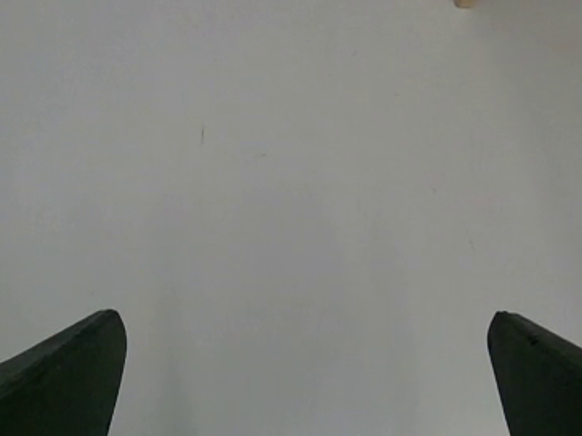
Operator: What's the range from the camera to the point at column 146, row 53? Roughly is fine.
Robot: ~49 centimetres
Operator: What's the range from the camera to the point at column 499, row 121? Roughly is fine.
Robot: ~53 centimetres
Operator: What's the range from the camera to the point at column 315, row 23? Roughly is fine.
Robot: ~54 centimetres
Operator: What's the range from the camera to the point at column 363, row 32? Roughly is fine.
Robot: ~54 centimetres
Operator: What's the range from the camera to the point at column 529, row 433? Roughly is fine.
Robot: ~12 centimetres
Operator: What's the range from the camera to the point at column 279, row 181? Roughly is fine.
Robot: ~46 centimetres
